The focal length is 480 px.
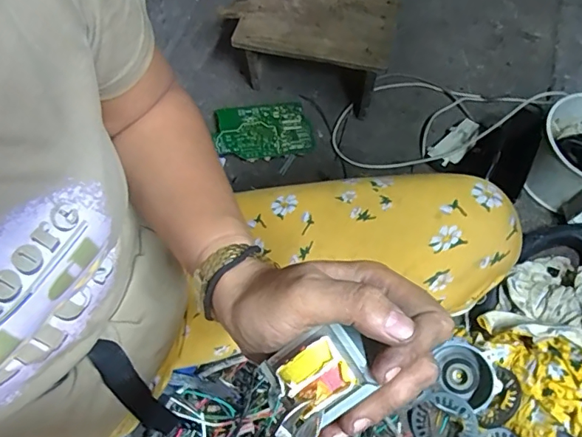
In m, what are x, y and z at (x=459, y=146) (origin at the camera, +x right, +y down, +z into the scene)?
(0.324, -0.139, 0.920)

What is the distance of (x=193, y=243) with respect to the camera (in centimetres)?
29.7

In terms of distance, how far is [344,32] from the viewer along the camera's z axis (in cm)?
84.6

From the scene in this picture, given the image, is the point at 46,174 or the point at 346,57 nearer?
the point at 46,174

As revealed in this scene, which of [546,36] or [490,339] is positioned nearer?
[490,339]

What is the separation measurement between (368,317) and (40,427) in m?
0.285

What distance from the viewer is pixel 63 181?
25.7cm

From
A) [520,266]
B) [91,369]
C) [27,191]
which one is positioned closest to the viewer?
[27,191]

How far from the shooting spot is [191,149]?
1.146 ft

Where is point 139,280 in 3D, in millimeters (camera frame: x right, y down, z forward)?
(-126, 52, 399)

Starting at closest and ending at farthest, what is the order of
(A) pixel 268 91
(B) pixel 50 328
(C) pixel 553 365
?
(B) pixel 50 328, (C) pixel 553 365, (A) pixel 268 91

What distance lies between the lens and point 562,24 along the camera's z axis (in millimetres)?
1127

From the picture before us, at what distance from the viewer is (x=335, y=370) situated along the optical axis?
223mm

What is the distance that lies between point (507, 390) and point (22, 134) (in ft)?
2.364

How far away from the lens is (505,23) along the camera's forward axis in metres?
1.092

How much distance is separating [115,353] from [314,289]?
221 millimetres

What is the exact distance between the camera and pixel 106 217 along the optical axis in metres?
0.280

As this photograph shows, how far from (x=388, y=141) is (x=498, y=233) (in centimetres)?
53.4

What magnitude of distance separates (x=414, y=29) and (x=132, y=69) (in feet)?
2.977

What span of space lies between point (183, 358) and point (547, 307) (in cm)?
58.1

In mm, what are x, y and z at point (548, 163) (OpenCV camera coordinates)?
(457, -98, 847)

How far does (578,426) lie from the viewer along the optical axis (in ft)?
2.230

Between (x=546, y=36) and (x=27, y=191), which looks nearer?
(x=27, y=191)
